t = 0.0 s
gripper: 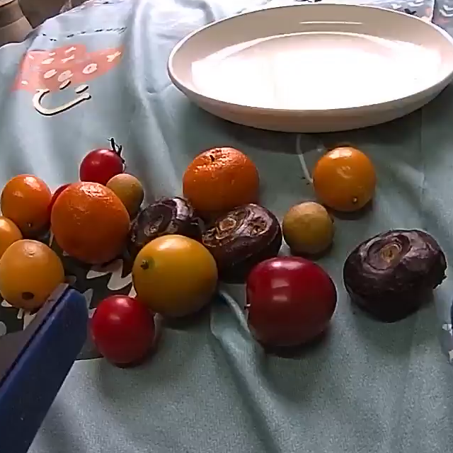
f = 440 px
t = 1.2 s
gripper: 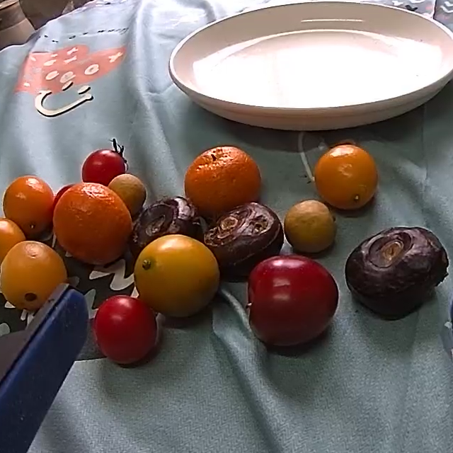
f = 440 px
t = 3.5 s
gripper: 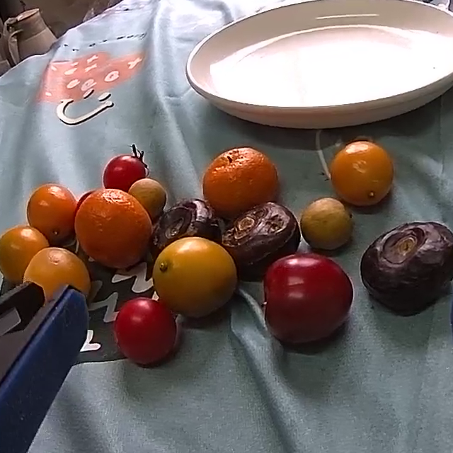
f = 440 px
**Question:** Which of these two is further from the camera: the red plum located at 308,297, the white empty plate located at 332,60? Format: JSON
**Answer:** {"estimate": "white empty plate"}

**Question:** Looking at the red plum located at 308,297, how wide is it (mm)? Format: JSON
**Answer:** {"estimate_mm": 37}

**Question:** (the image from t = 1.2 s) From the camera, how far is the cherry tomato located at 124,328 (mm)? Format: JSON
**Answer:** {"estimate_mm": 171}

